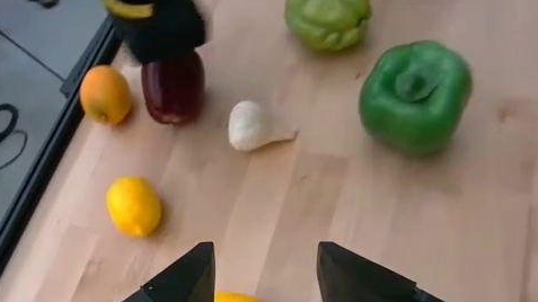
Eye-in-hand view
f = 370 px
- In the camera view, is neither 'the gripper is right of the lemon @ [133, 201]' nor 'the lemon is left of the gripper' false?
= yes
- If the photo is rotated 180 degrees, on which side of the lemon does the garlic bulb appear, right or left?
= left
